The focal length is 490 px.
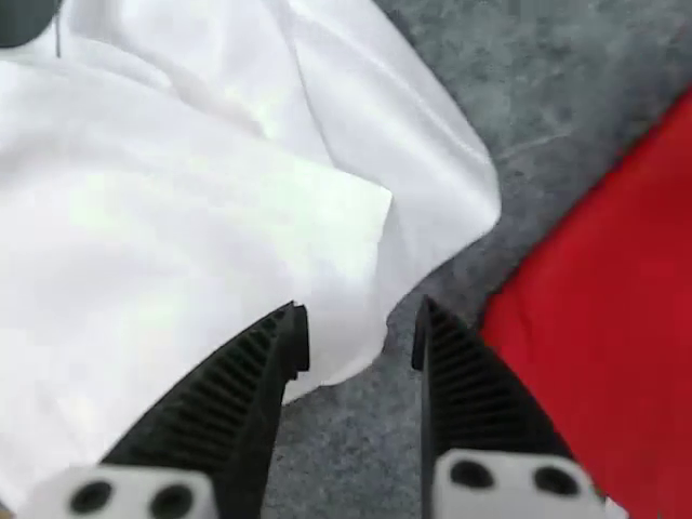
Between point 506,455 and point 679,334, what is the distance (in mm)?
130

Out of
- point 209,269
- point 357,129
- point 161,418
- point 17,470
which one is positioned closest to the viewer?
point 161,418

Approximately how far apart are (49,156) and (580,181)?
0.549 ft

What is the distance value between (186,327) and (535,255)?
0.393 feet

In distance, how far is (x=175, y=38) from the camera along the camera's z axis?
138 mm

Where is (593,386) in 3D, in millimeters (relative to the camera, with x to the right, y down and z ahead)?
(89, 47, 174)

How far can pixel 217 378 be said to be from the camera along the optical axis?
0.102 meters

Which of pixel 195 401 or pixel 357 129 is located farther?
pixel 357 129

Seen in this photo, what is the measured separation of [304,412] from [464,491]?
12.5 cm

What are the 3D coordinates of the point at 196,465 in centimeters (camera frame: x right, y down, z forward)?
(-2.4, 3.5, 8.2)

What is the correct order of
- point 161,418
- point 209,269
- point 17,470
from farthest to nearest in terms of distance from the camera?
point 17,470, point 209,269, point 161,418

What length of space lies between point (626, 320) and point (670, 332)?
1.7 centimetres

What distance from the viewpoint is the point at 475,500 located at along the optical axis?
0.070m

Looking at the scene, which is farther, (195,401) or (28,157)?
(28,157)

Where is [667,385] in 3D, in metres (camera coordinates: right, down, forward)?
(0.117, 0.047, 0.175)

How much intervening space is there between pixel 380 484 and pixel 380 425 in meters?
0.030

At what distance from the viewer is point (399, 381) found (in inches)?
7.37

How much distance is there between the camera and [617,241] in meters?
0.159

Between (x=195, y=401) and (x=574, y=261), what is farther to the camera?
(x=574, y=261)

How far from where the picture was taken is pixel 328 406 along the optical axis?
0.619ft

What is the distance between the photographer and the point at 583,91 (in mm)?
153

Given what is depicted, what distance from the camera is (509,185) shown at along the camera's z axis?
0.162 meters

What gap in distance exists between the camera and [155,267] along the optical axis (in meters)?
0.159
